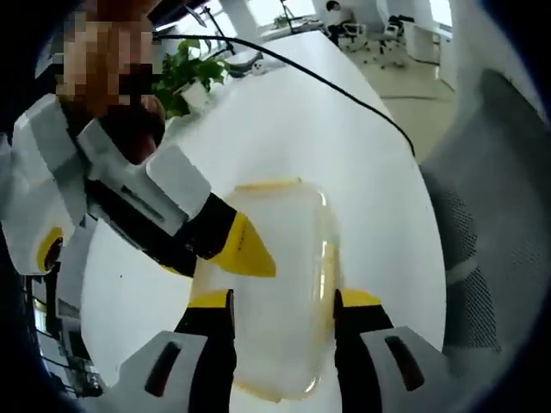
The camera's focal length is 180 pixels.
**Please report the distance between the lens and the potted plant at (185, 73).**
15.5 in

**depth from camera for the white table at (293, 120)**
12.5 in

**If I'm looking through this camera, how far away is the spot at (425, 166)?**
7.3 in

